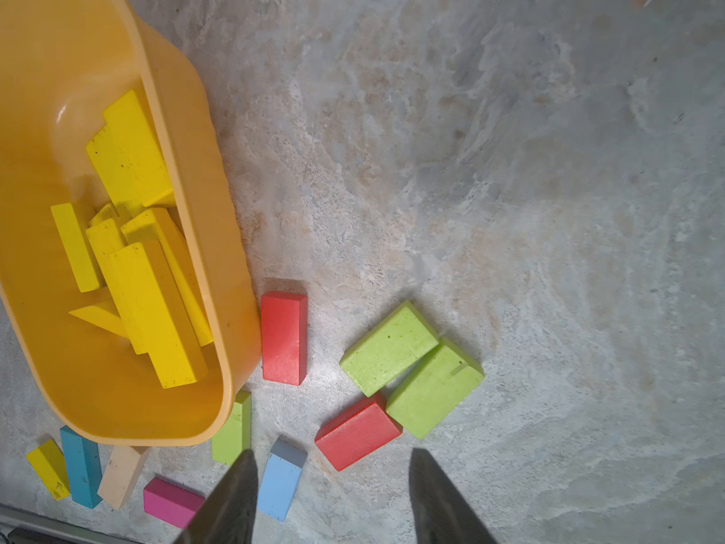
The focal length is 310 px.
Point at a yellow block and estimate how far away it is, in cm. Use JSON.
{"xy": [139, 261], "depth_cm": 19.0}
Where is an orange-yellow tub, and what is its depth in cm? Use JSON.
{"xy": [30, 66], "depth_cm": 19.3}
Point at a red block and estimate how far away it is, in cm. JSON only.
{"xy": [362, 429], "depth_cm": 21.4}
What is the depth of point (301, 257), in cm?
21.2
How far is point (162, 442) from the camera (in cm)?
19.6
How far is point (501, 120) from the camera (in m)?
0.164
